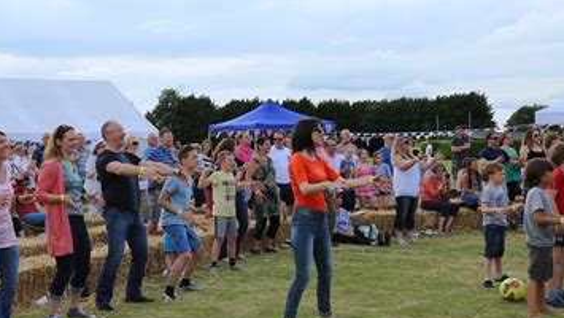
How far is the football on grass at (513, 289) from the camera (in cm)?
818.8
